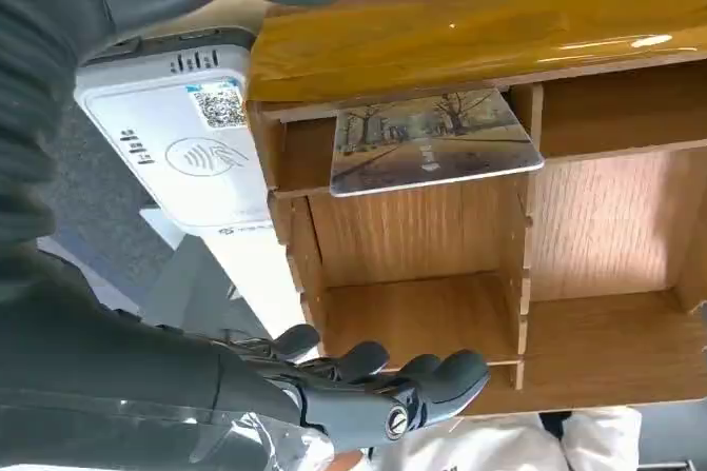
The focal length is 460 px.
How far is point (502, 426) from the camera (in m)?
0.869
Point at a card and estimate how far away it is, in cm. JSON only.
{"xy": [431, 139], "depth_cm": 12.8}
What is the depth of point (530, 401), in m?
0.236
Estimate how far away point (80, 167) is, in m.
1.327
